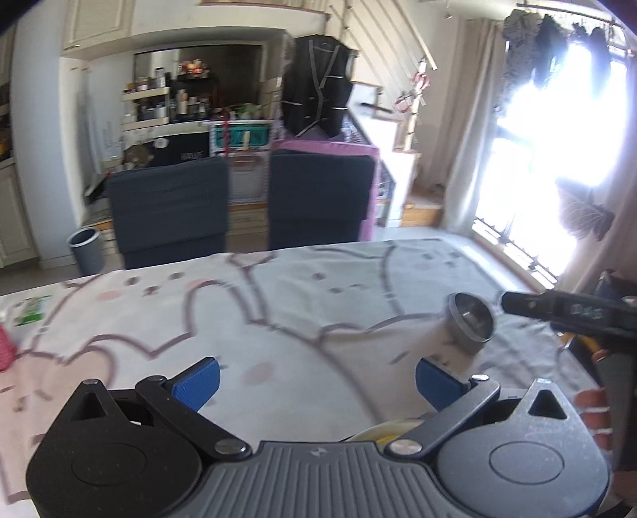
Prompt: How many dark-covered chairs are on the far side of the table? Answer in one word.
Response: Two

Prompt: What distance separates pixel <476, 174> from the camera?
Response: Looks like 2.415 m.

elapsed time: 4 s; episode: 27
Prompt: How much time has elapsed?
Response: 4 seconds have elapsed.

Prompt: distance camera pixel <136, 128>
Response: I'd estimate 1.454 m.

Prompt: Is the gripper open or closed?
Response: It is open.

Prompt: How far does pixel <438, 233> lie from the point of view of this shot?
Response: I'd say 2.631 m.

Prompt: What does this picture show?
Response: A gripper with blue-padded jaws is held over a table with a cartoon-patterned cloth, in a bright home with two dark-covered chairs, a staircase and clothes hanging by a window.

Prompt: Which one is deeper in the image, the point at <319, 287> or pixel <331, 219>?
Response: Pixel <331, 219>, it's more distant.

